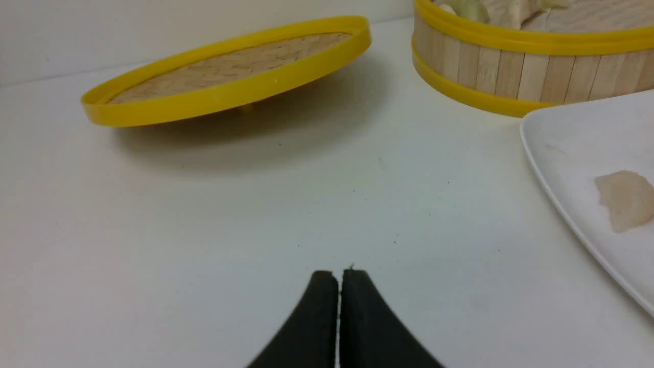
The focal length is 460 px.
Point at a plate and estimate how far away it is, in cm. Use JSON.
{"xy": [248, 62], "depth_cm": 48.0}
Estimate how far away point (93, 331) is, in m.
0.272
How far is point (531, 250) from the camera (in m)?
0.287
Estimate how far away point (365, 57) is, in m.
0.506
